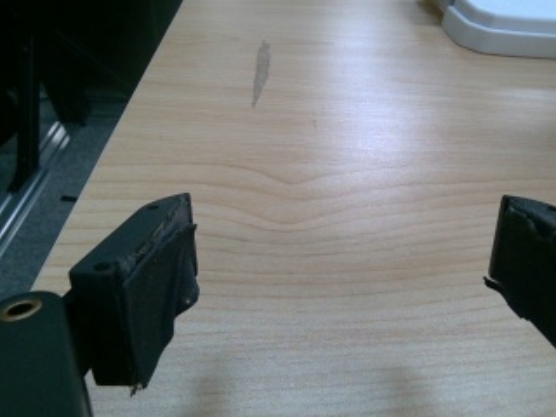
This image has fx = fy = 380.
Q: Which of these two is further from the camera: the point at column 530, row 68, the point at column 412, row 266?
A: the point at column 530, row 68
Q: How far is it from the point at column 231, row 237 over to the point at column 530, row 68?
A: 28 centimetres
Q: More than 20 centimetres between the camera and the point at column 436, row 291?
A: no
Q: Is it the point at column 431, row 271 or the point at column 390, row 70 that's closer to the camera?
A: the point at column 431, row 271
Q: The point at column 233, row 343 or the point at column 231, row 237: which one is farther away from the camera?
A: the point at column 231, row 237
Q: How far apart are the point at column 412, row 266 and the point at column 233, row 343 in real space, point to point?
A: 8 centimetres
